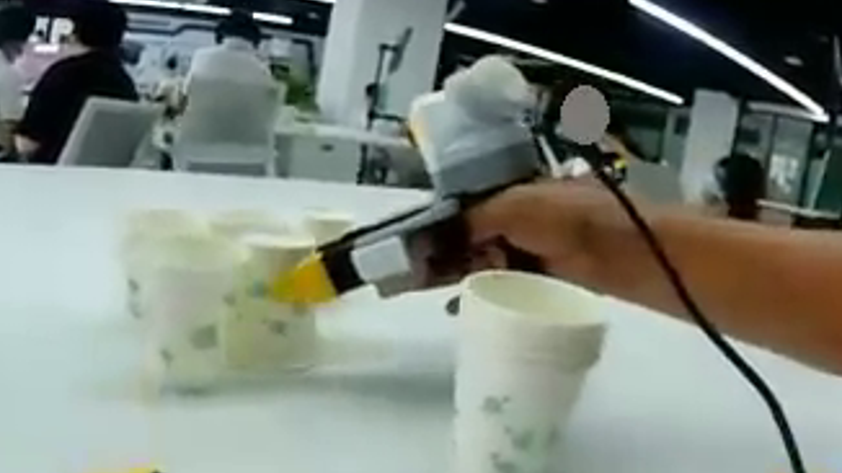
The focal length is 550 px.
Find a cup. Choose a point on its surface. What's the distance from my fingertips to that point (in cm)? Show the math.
Where the fingertips would meet: at (461, 447), depth ~ 12.4 cm
Cup: at (528, 326), depth ~ 22.8 cm
Forward = object depth - fingertip depth = 22.8 - 12.4 = 10.4 cm
Right of the fingertips ~ 2.6 cm
Down from the fingertips ~ -1.3 cm
Total distance = sqrt(forward**2 + right**2 + down**2) = sqrt(10.4**2 + 2.6**2 + (-1.3)**2) = 10.8 cm
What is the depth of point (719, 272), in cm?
28.6
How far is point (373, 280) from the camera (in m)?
0.325
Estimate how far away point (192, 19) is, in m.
4.804
